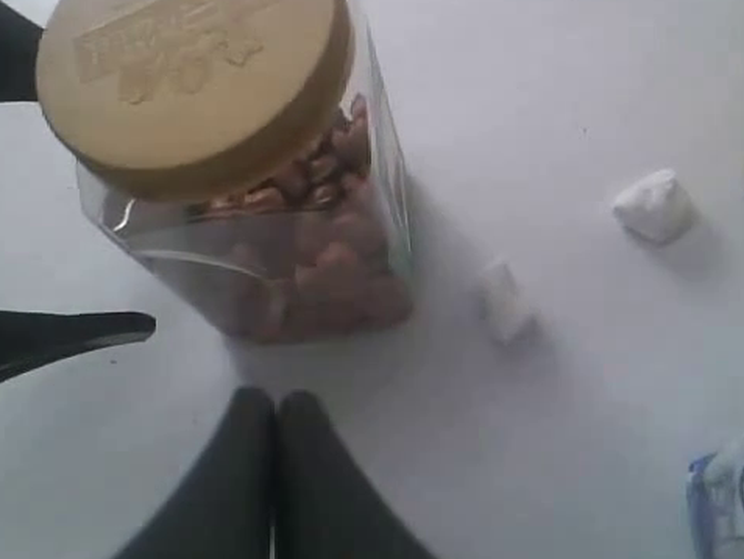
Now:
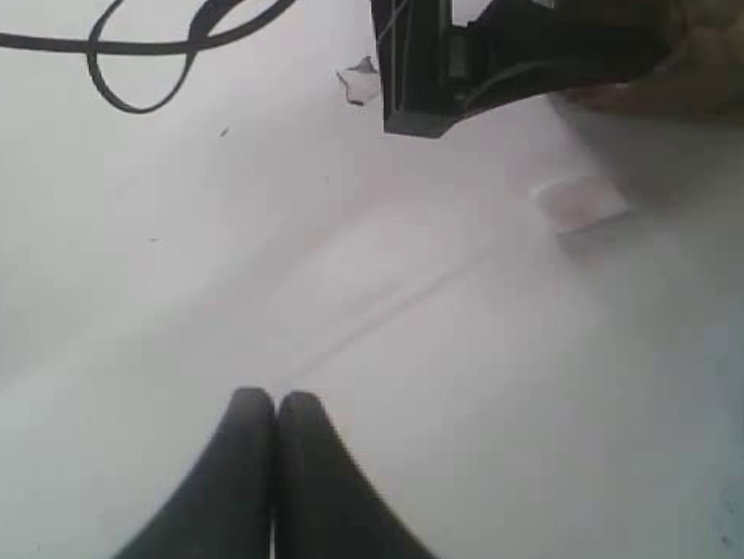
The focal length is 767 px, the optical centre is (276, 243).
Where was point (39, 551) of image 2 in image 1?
out of view
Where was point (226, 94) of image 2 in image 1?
hidden
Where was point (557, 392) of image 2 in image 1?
[508, 504]
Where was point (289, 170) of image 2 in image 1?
hidden
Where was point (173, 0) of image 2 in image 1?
hidden
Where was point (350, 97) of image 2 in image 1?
hidden
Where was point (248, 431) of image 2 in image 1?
on the gripper
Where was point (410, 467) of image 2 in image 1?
out of view
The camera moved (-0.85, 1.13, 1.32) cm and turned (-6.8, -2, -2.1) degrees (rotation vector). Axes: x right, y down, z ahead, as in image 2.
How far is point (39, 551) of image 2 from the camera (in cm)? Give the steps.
Same point in image 1: out of view, so can't triangulate
Depth by eye ≈ 32.3 cm
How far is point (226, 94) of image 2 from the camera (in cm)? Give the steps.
Same point in image 1: hidden, so can't triangulate
Depth by eye ≈ 36.7 cm
